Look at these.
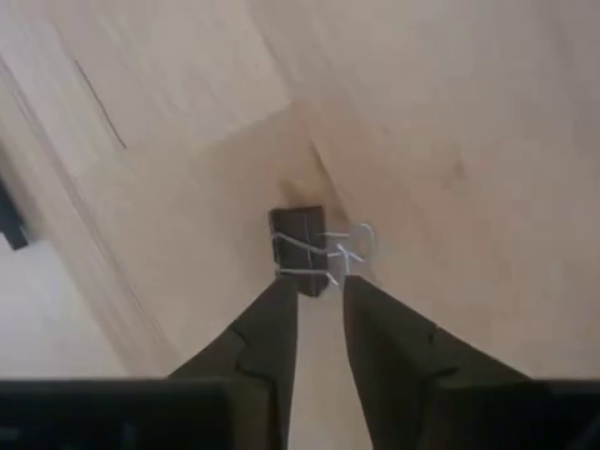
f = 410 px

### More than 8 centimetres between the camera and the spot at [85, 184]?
yes

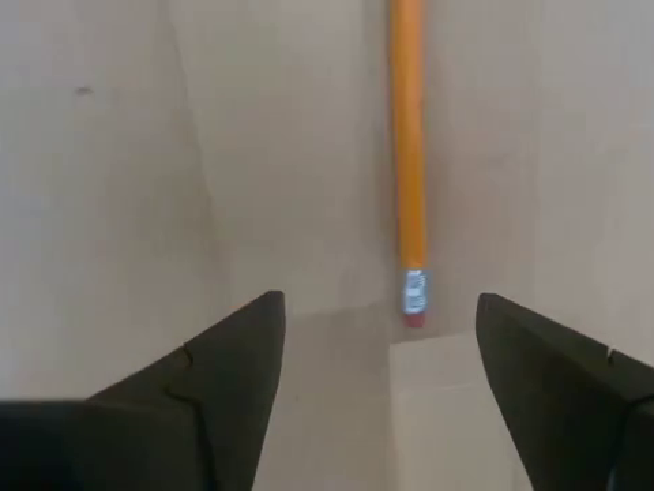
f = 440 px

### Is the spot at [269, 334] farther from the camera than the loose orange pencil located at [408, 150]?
no

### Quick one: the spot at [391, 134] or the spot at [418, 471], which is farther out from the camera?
the spot at [418, 471]

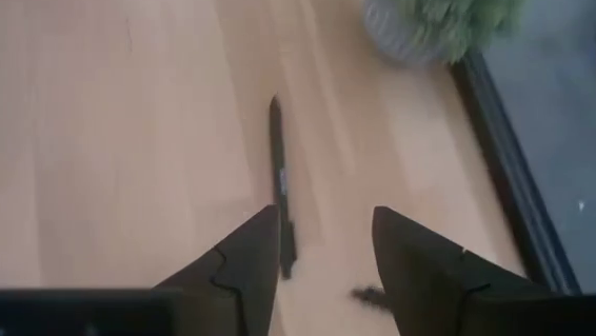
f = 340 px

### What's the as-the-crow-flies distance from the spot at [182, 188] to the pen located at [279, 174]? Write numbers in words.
seven centimetres

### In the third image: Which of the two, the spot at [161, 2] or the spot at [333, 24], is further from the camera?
the spot at [333, 24]

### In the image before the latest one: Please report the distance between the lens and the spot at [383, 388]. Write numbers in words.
fourteen centimetres

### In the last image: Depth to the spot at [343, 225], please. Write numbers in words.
twenty-seven centimetres

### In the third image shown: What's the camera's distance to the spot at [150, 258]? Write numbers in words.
twenty-two centimetres

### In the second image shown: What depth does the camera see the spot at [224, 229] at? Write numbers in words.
twelve centimetres

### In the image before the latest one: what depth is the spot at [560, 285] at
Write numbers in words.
thirteen centimetres

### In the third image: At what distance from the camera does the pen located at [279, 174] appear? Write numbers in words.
twenty-six centimetres

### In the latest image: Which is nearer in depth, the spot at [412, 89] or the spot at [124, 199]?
the spot at [124, 199]

